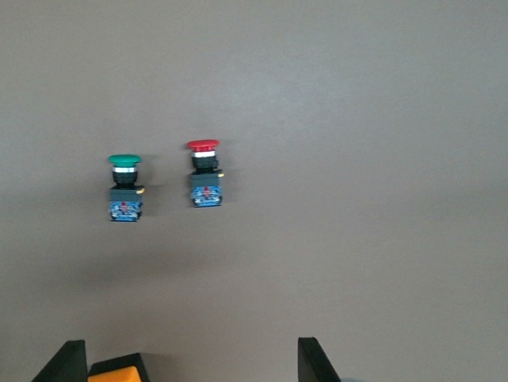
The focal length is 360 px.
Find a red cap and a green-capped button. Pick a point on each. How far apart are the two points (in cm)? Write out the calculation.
Red cap: pixel (202, 144), depth: about 41.2 cm
Green-capped button: pixel (124, 160), depth: about 41.5 cm
Gap in the image plane: about 9.2 cm
Depth gap = 41.5 - 41.2 = 0.3 cm
Total distance = sqrt(gap in the image plane^2 + depth gap^2) = sqrt(9.2^2 + 0.3^2) = 9.2 cm
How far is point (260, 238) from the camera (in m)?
0.469
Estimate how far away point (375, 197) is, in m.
0.459
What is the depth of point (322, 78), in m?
0.427
